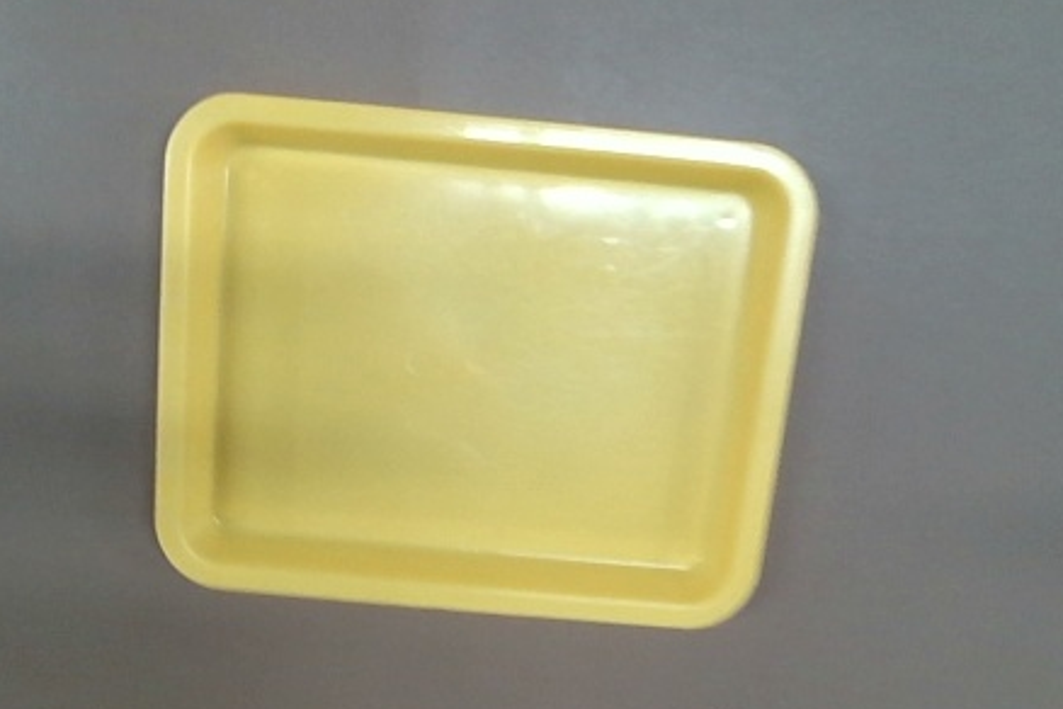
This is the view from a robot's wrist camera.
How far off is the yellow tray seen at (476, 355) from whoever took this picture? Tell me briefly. The range from the camera to the yellow tray seen at (476, 355) is 20.6 inches.
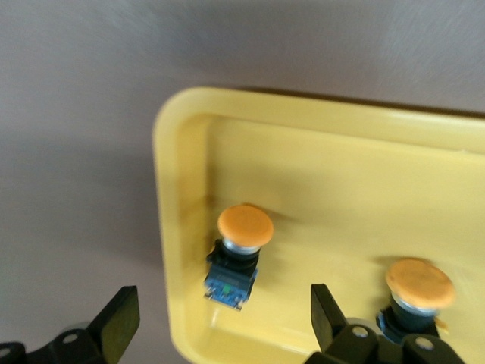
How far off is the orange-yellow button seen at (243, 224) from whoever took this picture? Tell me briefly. The range from the camera to the orange-yellow button seen at (243, 224) is 8.3 inches.
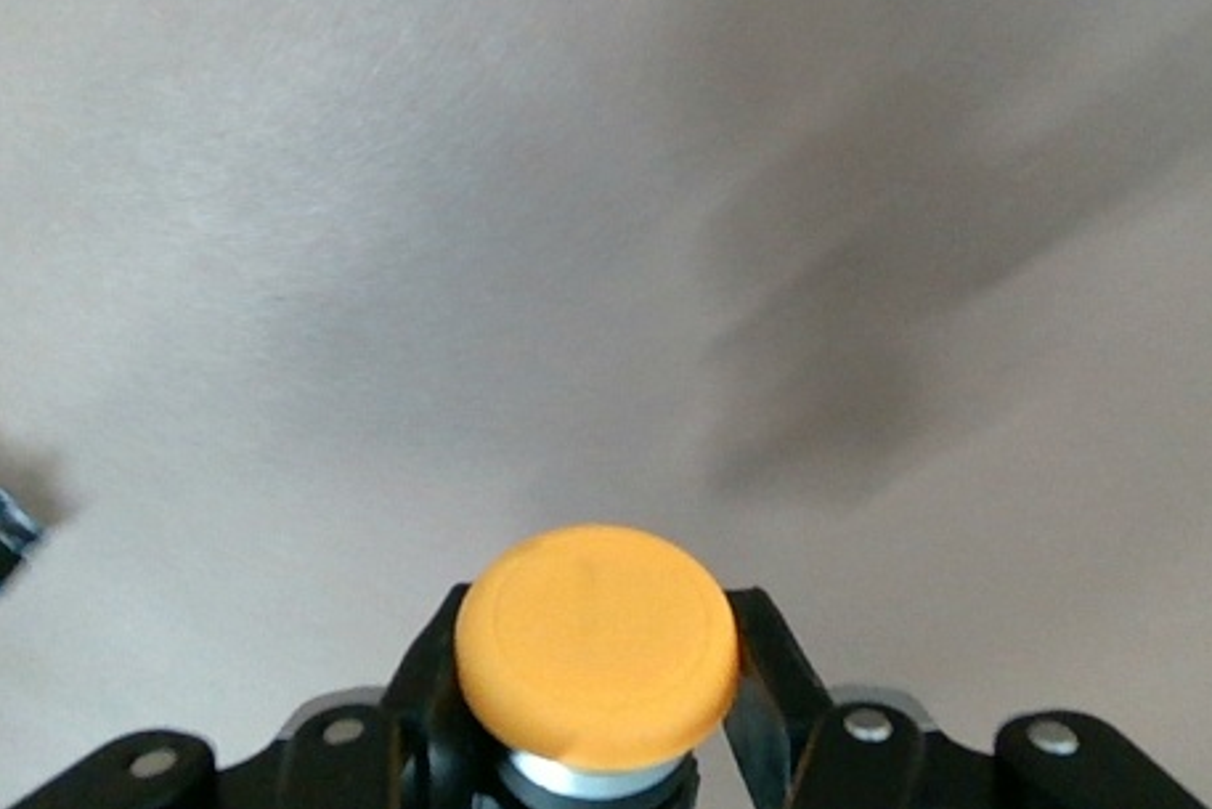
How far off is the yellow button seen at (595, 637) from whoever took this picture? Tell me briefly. The range from the camera to the yellow button seen at (595, 637) is 5.4 inches.
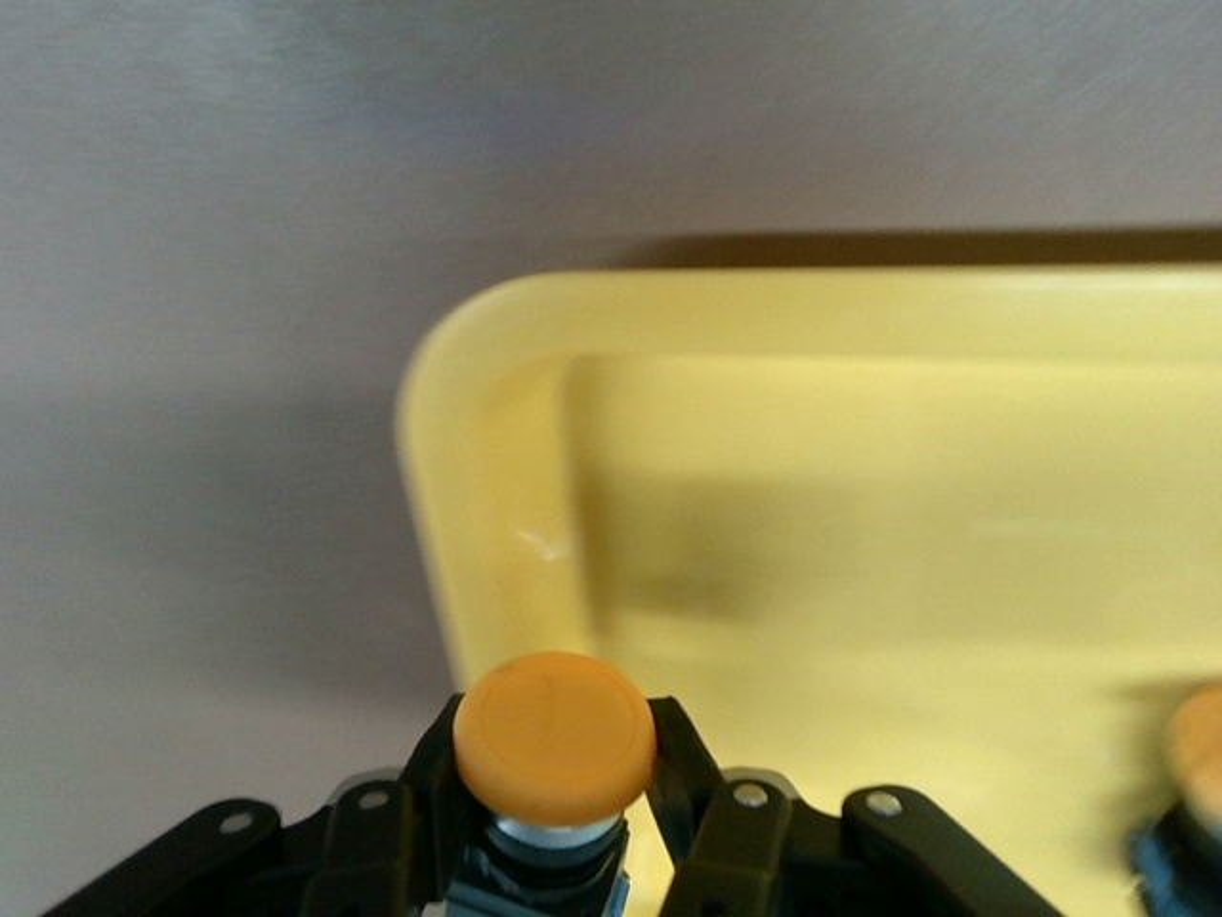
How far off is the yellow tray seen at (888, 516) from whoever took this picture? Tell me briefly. The range from the camera to the yellow tray seen at (888, 516) is 6.6 inches.
